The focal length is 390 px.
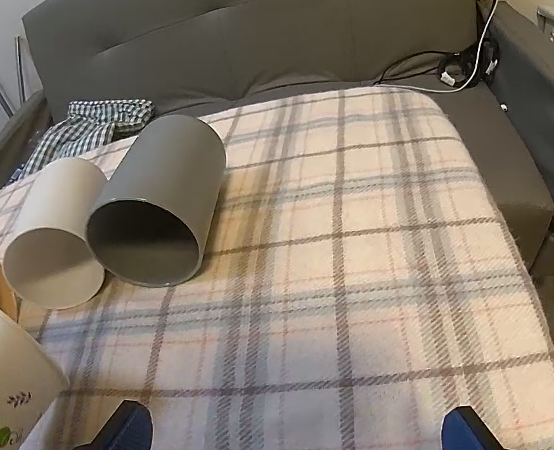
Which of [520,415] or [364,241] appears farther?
[364,241]

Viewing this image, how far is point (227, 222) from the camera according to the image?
0.835 feet

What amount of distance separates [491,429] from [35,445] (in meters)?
0.23

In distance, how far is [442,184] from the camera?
23.7 centimetres

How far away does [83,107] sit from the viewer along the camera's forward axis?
3.059 feet

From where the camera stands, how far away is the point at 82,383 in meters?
0.19

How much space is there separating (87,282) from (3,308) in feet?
0.29

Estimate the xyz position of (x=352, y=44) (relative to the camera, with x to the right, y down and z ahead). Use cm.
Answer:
(15.9, -40.9, 79.4)

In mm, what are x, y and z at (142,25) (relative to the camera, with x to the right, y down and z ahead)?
(-326, -502, 833)

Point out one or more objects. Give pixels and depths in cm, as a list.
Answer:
- grey sofa (267, 25): 80.3 cm
- plaid-covered table (362, 285): 19.3 cm

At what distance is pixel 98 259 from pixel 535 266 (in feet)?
2.13

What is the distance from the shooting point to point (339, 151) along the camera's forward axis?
286mm

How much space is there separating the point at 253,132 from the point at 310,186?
0.338ft

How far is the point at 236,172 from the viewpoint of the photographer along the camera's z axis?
11.69 inches

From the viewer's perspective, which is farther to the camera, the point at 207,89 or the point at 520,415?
the point at 207,89

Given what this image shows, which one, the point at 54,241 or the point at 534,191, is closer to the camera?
the point at 54,241

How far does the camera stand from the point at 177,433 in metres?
0.16

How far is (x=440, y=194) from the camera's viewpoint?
0.23 meters
